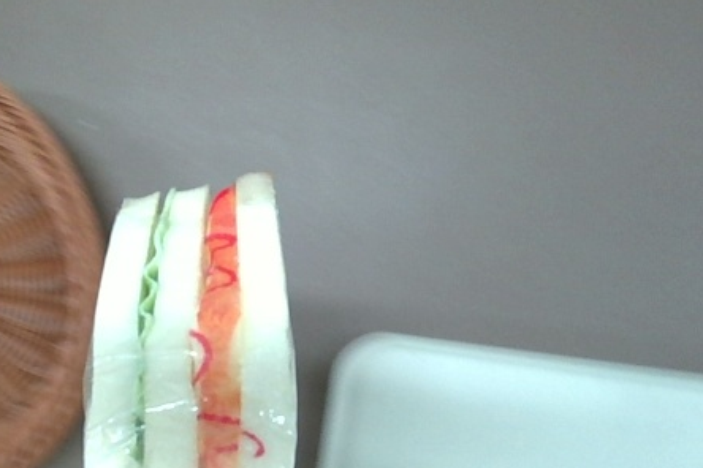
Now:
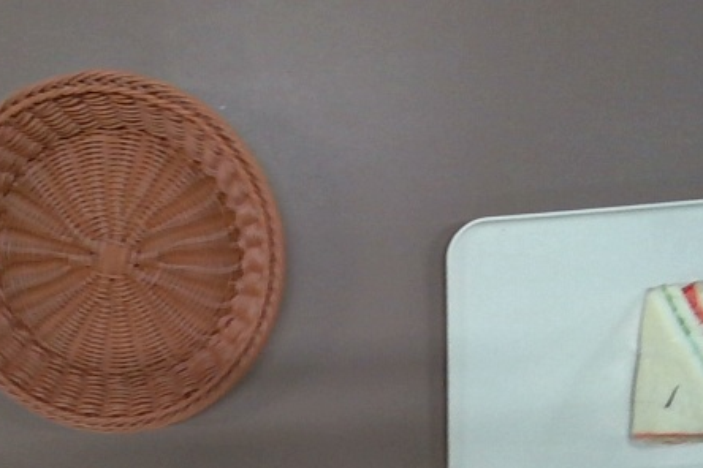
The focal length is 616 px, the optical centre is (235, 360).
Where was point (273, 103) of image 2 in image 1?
[150, 131]
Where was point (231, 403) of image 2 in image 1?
out of view
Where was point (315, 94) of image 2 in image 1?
[206, 130]
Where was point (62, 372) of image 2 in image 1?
out of view
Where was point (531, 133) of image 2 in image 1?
[478, 238]
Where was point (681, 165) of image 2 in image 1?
[675, 323]
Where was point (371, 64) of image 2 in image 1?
[283, 105]
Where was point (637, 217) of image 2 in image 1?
[603, 378]
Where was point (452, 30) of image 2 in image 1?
[396, 83]
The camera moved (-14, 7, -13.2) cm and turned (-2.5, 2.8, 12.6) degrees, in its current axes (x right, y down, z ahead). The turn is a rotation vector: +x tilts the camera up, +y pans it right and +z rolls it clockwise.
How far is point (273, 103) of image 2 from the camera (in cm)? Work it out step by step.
Same point in image 1: (150, 131)
Lens distortion: small
Corrected for the turn = (150, 131) rotated by (2.5, -2.8, -12.6) degrees = (65, 126)
Shift in x = 65 - 273 = -208 px
Pixels from centre = 65 - 235 = -170 px
Depth = (focal length * move right - pixels from centre * move ahead) / shift = (616 * (-14) - (-170) * (-13.2)) / (-208) = (-8624 - 2244) / (-208) = -10868 / (-208) = 52.2 cm
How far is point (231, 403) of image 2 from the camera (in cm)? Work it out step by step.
Same point in image 1: out of view, so can't triangulate
Depth by eye ≈ 58.2 cm
